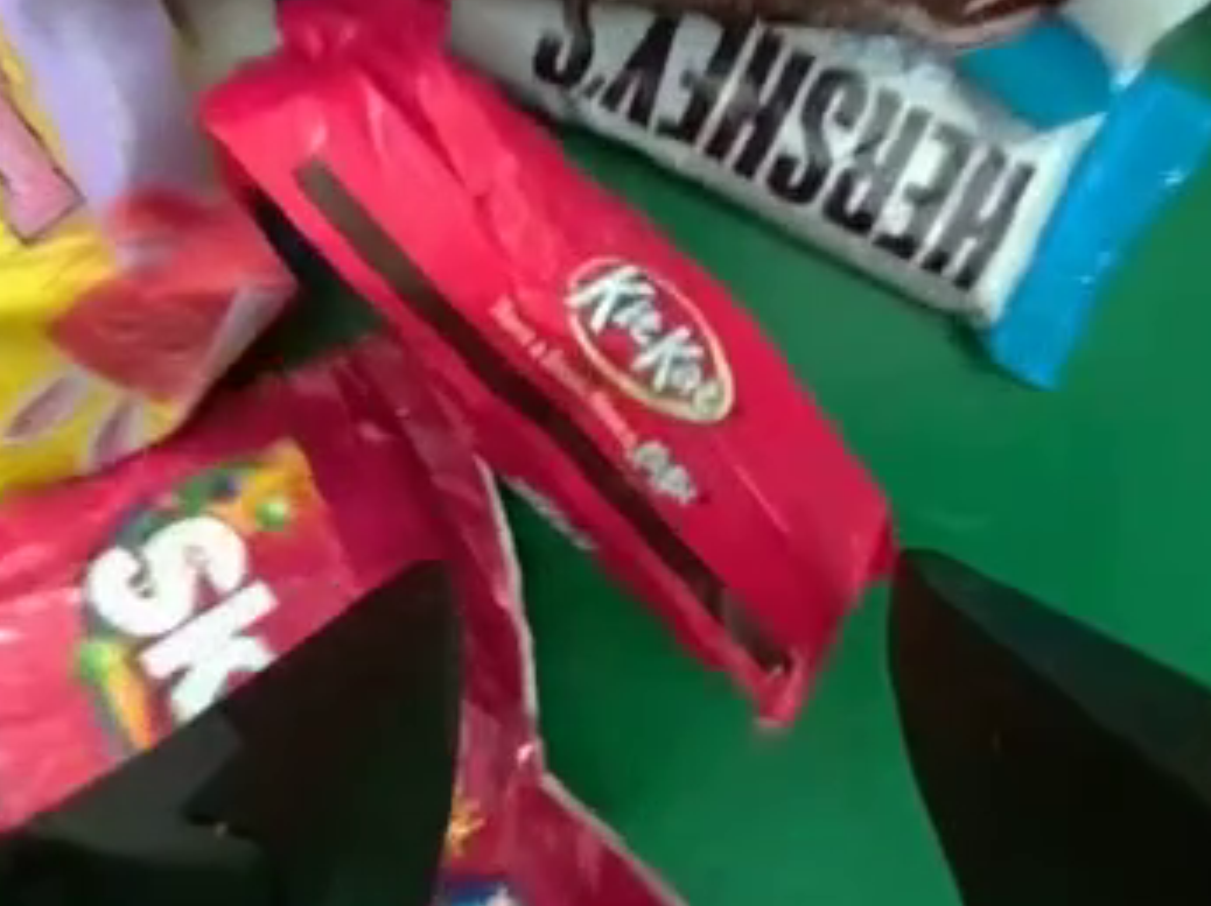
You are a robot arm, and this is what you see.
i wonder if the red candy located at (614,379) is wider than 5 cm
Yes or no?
No
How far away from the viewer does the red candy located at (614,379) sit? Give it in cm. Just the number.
10.3
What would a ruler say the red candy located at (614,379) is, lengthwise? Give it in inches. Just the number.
2.9
